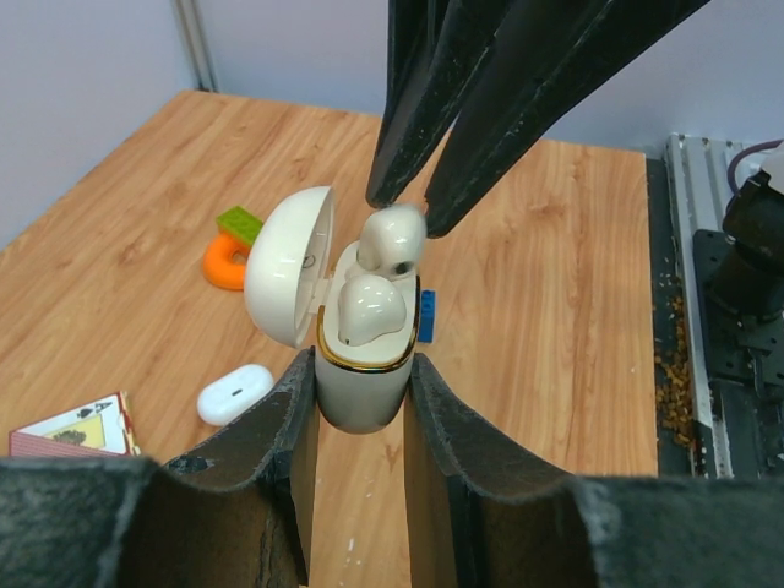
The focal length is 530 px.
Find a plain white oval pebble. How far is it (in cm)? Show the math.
Location: (234, 395)
Edge pixels: (201, 417), (266, 367)
Span in the image = √((266 − 201)² + (417 − 367)²) = 82 px
Real span ≈ 6.7 cm
Distance from the camera = focal length × real span / span in the image = 530 × 6.7 / 82 = 43.3 cm
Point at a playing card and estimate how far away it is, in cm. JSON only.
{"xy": [74, 429], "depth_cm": 42.8}
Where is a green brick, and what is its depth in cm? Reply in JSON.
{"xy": [239, 223], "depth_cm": 57.7}
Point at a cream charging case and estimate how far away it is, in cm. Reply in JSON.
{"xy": [365, 392], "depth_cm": 11.3}
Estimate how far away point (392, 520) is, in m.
0.393
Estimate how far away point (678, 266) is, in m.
0.583
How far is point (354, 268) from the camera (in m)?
0.129
